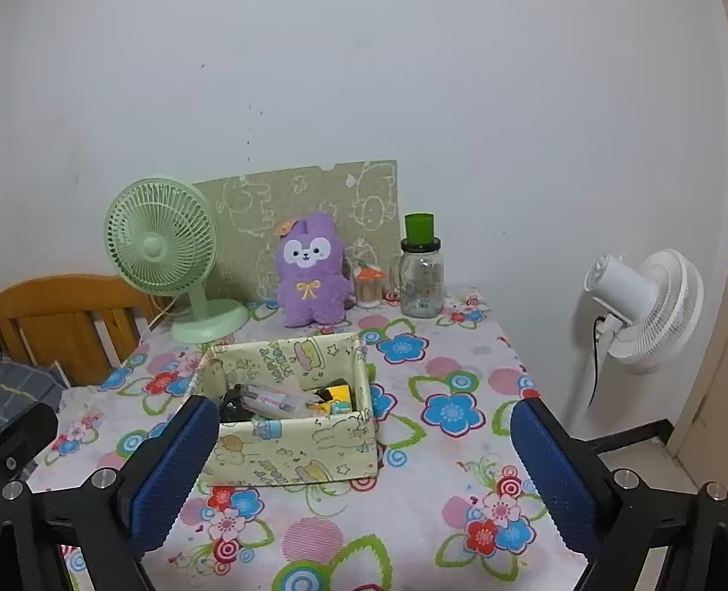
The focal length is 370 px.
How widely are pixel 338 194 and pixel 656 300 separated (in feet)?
2.327

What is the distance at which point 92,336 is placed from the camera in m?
0.855

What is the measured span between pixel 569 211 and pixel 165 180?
2.701 feet

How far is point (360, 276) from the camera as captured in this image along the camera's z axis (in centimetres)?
70.6

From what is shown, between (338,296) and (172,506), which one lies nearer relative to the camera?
(172,506)

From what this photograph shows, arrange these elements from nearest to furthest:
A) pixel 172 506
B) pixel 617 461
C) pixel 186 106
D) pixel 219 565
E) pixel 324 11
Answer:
1. pixel 172 506
2. pixel 219 565
3. pixel 324 11
4. pixel 186 106
5. pixel 617 461

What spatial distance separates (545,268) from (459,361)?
1.344 ft

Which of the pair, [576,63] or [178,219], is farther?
[576,63]

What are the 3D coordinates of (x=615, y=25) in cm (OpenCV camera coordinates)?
(60.0, -64.5, 54.5)

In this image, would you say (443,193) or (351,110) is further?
(443,193)

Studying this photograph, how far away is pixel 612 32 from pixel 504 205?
21.53 inches

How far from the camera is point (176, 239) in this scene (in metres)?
0.548

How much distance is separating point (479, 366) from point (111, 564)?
535 mm

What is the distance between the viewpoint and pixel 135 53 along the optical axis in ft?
1.928

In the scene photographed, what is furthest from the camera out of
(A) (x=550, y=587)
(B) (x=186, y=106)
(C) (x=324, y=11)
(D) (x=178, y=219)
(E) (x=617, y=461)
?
(E) (x=617, y=461)

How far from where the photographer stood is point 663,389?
96.7 centimetres

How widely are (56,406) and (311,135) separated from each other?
100.2cm

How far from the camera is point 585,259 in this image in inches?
30.83

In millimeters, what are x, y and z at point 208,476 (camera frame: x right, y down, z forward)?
(-164, 192, 334)

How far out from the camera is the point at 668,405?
3.282ft

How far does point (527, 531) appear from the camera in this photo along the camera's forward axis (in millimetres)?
270

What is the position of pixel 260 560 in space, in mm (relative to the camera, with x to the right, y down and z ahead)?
(-96, 245, 268)

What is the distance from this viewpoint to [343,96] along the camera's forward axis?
2.161ft
